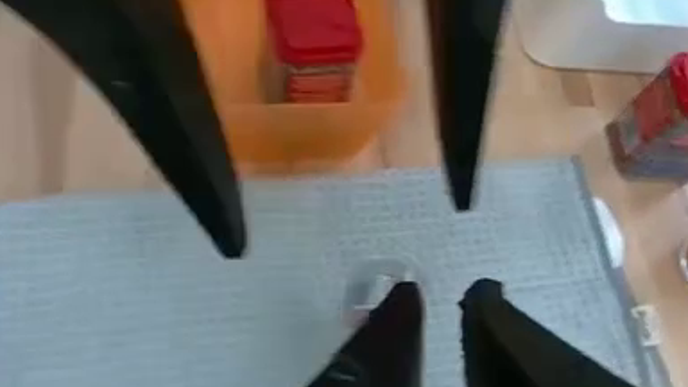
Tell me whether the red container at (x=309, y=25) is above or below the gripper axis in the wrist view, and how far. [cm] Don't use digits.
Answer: Four centimetres up.
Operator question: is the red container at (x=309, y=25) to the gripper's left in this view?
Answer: Yes.
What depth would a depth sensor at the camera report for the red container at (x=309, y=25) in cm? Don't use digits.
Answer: Thirty centimetres.
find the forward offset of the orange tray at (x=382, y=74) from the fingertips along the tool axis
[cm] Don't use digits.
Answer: Twenty-four centimetres.
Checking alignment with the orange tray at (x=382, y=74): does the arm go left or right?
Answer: Left.
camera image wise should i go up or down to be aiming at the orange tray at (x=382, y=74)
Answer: Up.
